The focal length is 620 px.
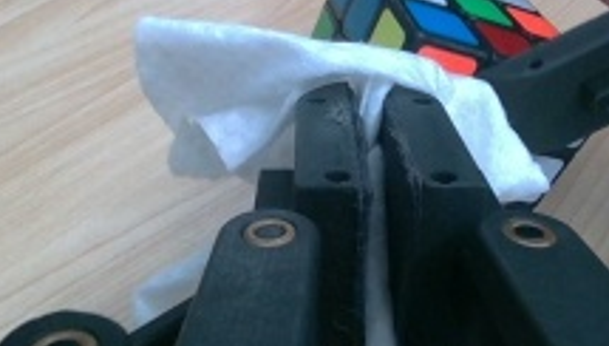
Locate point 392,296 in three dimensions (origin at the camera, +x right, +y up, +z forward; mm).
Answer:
(12, -16, 85)

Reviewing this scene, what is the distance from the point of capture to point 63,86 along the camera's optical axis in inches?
10.40

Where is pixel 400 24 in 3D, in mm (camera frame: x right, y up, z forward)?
(20, 32, 128)

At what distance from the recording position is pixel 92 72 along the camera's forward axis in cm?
27.1

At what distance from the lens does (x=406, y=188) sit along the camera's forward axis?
3.05 inches

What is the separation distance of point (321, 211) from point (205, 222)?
0.524 ft

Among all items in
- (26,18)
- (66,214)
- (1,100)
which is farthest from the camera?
(26,18)

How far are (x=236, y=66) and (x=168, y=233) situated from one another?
0.136 metres

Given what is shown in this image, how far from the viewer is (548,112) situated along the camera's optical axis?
12.7 centimetres

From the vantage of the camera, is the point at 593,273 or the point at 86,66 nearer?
the point at 593,273

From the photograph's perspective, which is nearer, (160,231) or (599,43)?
(599,43)

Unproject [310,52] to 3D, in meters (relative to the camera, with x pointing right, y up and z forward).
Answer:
(0.001, 0.019, 0.095)

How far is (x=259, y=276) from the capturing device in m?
0.063

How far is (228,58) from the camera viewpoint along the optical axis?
9.8 centimetres

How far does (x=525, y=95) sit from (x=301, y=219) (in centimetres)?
7.3

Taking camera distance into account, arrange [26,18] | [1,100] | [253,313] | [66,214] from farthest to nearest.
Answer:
[26,18] → [1,100] → [66,214] → [253,313]

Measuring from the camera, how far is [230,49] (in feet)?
0.316

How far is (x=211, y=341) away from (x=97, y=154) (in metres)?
0.202

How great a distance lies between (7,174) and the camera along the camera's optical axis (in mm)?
231

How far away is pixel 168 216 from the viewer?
0.229 m

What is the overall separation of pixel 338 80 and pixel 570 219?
7.51 inches

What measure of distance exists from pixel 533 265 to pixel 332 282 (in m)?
0.025

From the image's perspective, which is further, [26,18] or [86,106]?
[26,18]
